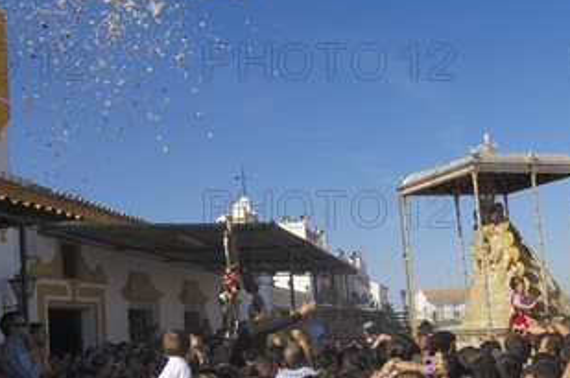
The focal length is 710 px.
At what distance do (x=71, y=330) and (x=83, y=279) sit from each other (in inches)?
41.2

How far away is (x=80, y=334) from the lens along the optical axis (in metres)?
14.0

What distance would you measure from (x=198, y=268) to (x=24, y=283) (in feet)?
36.0

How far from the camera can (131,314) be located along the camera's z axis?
15604mm

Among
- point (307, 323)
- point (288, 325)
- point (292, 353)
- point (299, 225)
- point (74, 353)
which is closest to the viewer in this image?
point (292, 353)

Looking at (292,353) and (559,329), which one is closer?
(292,353)

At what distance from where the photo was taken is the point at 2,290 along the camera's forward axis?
11.6 metres

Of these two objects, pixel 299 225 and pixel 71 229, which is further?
pixel 299 225

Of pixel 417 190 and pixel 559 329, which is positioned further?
pixel 417 190

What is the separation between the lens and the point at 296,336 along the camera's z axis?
7.37 m

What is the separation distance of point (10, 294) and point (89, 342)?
2.63 meters

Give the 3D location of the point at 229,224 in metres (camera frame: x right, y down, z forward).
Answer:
(-0.72, 0.48, 9.62)

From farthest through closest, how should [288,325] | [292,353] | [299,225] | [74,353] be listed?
[299,225]
[74,353]
[288,325]
[292,353]

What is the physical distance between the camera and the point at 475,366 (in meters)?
4.80

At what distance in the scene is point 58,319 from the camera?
13715 mm

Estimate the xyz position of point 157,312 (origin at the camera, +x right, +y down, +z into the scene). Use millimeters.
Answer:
(-2848, 2824, 16377)

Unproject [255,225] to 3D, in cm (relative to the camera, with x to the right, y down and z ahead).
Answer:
(-44, 58, 1108)

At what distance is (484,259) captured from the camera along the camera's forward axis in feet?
48.0

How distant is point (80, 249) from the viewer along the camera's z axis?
13.9m

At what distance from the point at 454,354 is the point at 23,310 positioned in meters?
4.25

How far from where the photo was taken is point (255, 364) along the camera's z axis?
20.2ft

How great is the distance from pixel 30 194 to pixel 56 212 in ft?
1.28

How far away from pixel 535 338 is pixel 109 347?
5991 millimetres
